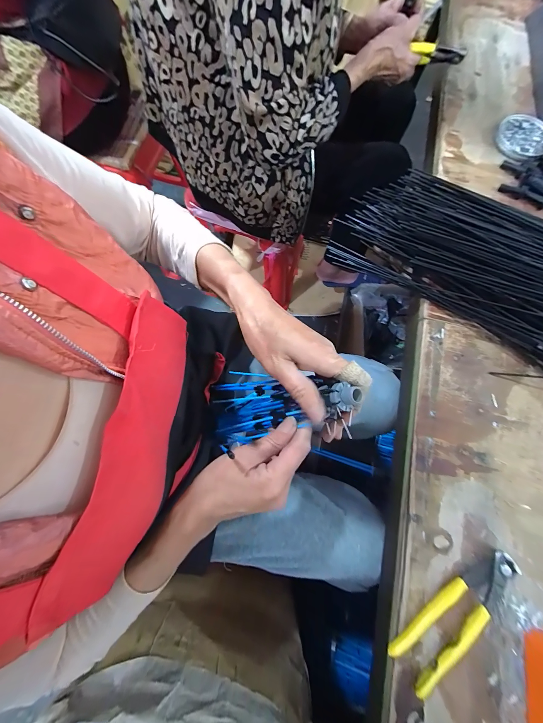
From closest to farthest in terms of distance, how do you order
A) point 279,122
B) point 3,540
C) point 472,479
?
point 3,540, point 472,479, point 279,122

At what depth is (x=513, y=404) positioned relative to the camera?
34.9cm

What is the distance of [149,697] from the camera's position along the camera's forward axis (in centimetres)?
30.3

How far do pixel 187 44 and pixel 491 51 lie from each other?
0.577 meters

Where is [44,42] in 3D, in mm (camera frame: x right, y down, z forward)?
(-465, -655, 545)

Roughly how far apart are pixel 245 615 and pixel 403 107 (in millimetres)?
1206

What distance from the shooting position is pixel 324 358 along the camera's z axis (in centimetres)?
22.2

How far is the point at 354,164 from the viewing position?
0.604 meters

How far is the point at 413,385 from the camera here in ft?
1.185

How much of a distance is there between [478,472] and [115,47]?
3.669ft

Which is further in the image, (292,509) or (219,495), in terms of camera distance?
(292,509)

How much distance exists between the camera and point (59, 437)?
18.0 cm

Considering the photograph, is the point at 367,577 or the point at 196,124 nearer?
the point at 367,577

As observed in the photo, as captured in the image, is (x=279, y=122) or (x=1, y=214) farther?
(x=279, y=122)

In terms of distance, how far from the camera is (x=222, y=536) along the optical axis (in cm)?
37.8

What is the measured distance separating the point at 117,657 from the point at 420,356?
57.4cm

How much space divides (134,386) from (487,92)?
0.777 meters

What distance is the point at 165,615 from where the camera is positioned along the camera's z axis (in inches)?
16.55

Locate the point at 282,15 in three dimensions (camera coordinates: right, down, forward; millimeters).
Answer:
(14, -456, 349)

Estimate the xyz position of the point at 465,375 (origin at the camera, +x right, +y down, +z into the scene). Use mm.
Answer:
(261, 19, 358)

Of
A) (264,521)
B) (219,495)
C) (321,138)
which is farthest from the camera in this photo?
(321,138)

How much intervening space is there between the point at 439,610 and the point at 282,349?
0.331 m

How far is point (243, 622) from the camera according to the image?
1.535 ft
